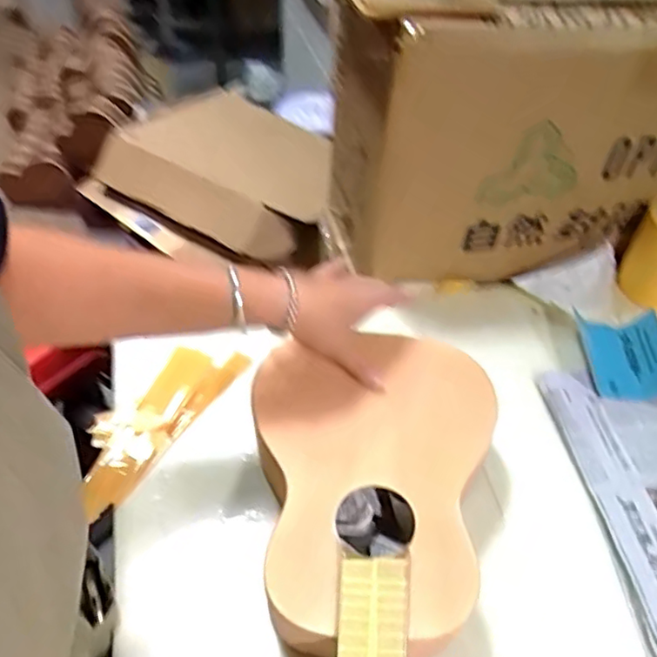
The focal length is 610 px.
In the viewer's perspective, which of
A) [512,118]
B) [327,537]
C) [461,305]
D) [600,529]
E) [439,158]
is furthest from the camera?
[461,305]

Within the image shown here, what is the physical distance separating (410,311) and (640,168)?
0.300 m

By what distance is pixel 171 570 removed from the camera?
49.8cm

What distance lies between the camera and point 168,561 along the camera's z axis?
502mm

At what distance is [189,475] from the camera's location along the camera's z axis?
1.756 ft

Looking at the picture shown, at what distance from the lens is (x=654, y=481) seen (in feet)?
1.719

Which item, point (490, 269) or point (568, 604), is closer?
point (568, 604)

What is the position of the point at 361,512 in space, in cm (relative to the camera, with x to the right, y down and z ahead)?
(2.7, 14.4, 45.2)

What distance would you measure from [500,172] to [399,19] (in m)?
0.189

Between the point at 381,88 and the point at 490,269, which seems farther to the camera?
the point at 490,269

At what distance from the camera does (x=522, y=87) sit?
56.8cm

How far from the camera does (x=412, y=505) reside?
1.445 ft

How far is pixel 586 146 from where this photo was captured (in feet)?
2.097

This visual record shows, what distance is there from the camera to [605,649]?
42.9cm

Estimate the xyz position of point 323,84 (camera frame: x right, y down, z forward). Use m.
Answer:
(-0.004, -0.527, 1.418)

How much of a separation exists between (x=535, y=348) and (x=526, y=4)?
33.8 centimetres

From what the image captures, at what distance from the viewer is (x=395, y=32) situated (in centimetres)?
55.7

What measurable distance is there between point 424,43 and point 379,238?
0.713ft

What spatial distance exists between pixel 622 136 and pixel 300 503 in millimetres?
512

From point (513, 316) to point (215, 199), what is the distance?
0.533 m

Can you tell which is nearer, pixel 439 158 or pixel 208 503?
pixel 208 503

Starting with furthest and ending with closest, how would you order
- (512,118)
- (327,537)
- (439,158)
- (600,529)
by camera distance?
(439,158), (512,118), (600,529), (327,537)

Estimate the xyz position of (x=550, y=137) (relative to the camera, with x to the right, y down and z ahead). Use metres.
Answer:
(0.226, -0.189, 0.624)
